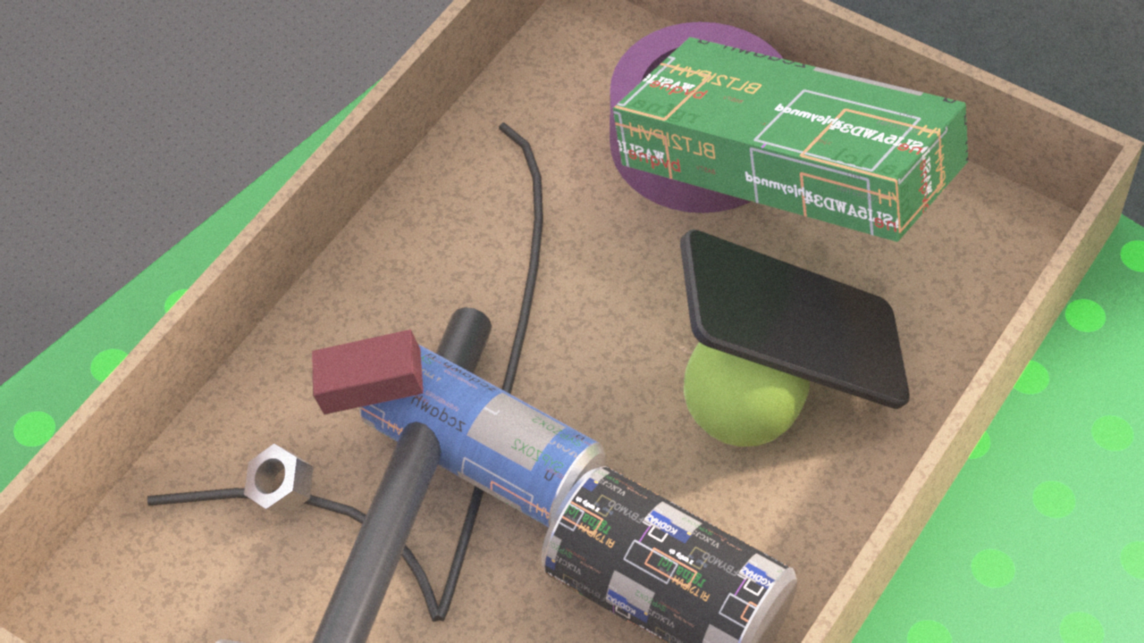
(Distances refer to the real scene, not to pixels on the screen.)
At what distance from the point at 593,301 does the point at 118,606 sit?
1.068ft

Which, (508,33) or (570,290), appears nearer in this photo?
(570,290)

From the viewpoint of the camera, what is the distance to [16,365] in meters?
2.254

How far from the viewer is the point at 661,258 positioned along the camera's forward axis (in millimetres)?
1296

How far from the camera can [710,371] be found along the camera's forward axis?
1.174 meters

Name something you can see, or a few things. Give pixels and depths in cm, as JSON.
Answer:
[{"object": "phone", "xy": [793, 320], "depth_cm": 118.1}, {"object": "nut", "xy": [266, 475], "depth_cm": 119.7}]

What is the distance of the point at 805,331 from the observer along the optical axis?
1.182 metres

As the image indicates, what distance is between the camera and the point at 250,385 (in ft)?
4.094

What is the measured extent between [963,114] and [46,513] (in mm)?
544

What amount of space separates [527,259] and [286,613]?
0.876 ft

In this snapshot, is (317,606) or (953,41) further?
(953,41)

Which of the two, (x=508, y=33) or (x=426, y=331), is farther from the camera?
(x=508, y=33)

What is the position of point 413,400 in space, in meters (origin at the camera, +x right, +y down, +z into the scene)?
(-0.086, 0.043, 1.178)

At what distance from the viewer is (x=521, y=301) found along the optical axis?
127.9 centimetres

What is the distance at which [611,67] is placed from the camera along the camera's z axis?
138.3cm

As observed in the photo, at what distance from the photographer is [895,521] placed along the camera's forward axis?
110.9 cm

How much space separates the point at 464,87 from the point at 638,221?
15.1 cm

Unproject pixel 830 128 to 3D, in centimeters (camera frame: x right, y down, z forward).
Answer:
(14.3, -10.7, 119.5)
